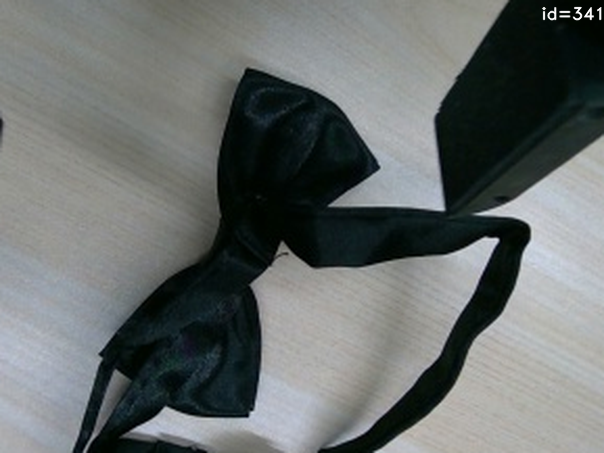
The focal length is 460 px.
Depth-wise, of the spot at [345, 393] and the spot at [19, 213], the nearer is the spot at [19, 213].
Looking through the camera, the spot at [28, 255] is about 13.0cm away.
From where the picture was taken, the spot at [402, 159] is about 15.5cm away.
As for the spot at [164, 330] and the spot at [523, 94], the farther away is the spot at [164, 330].
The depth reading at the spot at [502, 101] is 7.1cm.
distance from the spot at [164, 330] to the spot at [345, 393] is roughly 6.7cm
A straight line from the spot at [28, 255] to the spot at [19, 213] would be 1.3cm long.
